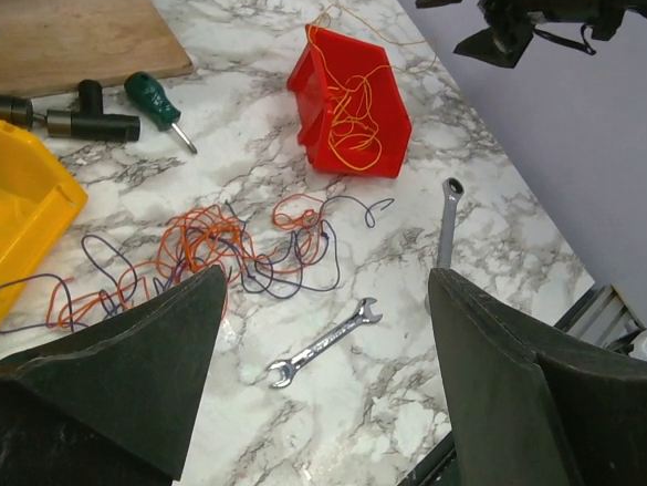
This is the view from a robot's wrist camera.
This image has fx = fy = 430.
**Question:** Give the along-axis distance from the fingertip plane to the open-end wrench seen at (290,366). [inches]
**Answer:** 3.0 inches.

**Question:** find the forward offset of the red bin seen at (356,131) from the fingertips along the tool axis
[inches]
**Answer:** 14.6 inches.

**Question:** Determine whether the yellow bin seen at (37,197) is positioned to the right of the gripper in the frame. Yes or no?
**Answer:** No.

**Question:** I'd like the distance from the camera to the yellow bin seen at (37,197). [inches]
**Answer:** 13.8 inches.

